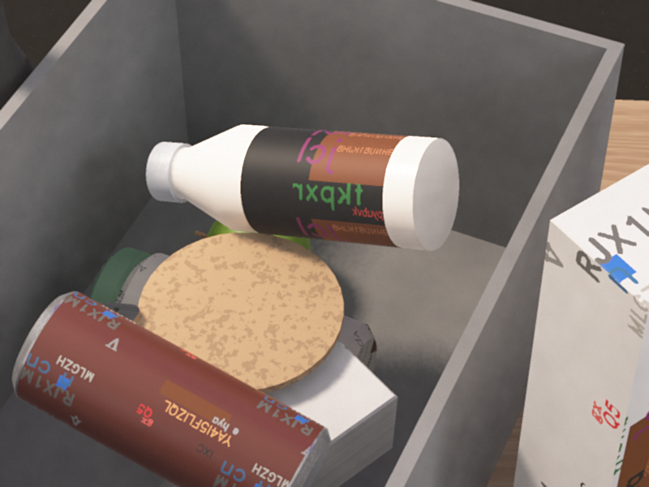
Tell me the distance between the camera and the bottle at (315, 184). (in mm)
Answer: 803 mm
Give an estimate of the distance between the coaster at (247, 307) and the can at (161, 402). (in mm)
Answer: 104 mm
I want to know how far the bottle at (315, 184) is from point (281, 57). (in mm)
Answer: 173 mm
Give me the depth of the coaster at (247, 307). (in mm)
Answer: 812 mm
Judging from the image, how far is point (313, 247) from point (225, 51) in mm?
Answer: 123 mm
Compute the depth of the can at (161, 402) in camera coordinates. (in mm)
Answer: 721 mm
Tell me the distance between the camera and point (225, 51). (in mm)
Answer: 973 mm
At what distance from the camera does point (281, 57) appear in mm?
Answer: 957 mm
